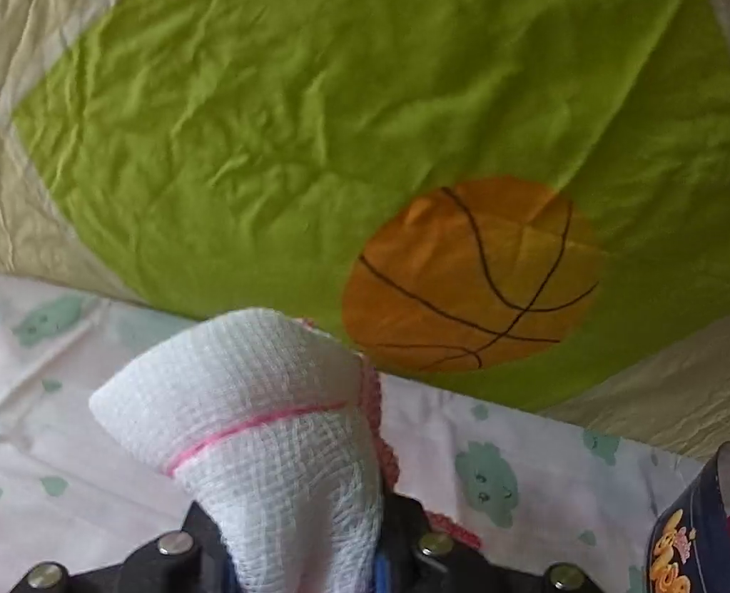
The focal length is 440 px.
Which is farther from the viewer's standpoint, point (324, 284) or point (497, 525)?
point (324, 284)

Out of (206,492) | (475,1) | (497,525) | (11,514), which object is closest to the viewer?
(206,492)

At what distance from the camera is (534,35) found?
0.577 feet

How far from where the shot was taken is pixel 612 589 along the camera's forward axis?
0.173 meters

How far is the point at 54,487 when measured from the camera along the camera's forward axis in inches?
5.54

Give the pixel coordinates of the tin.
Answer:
(697,549)

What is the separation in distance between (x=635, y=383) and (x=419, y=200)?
0.766ft

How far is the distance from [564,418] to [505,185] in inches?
7.94

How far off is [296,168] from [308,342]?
140 mm

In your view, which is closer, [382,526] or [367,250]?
[382,526]

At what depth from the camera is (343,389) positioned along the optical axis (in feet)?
0.319

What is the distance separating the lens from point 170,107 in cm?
19.6

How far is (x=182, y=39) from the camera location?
180 mm

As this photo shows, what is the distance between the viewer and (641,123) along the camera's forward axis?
18.9 cm

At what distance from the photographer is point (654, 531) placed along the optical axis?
0.214 m

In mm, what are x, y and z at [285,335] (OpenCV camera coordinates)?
(-17, 8, 92)

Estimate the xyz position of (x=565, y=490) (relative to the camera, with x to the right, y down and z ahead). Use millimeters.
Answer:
(135, 119, 242)

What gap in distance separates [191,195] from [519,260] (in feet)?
0.596
